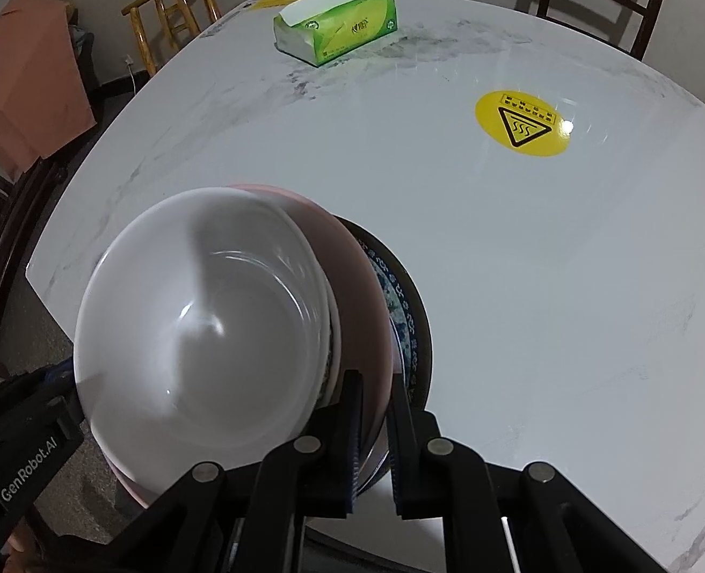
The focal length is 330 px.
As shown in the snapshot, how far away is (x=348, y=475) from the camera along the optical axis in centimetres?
7.1

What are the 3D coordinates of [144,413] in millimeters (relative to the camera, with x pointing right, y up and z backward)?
(-100, -59, -126)

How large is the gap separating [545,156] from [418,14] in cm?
32.5

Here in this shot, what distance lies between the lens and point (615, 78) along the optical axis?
0.273 metres

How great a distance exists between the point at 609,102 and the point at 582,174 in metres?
0.162

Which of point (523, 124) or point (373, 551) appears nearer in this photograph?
point (373, 551)

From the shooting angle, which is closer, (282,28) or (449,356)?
(449,356)

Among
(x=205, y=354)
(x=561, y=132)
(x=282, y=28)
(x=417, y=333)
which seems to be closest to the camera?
(x=205, y=354)

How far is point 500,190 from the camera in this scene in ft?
0.773

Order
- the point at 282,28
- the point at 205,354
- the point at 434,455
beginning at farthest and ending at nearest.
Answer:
the point at 282,28, the point at 205,354, the point at 434,455

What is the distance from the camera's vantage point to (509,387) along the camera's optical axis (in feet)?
0.612

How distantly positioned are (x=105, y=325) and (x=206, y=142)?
0.873 ft

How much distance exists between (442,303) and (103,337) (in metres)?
0.198

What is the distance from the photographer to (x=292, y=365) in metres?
0.146

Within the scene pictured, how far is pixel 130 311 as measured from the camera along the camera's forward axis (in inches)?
5.10

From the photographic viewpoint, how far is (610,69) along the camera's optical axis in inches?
11.08

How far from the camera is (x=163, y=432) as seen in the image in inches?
5.01

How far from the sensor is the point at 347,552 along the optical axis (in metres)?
0.171

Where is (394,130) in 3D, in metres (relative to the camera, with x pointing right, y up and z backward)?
(0.037, 0.141, -0.273)

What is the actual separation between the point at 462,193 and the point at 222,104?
304 millimetres

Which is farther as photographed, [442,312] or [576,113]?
[576,113]

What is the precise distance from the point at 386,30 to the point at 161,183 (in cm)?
33.4

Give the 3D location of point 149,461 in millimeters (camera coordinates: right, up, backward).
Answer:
(-89, -74, -107)
